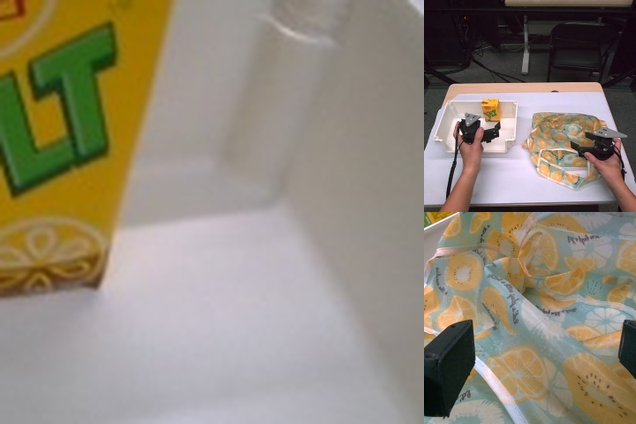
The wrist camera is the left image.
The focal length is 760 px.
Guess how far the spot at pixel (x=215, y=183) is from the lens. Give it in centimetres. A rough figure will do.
25 centimeters
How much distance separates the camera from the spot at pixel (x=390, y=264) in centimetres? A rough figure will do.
21 centimeters
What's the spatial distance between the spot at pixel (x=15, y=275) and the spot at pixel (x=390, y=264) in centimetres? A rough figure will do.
10 centimeters
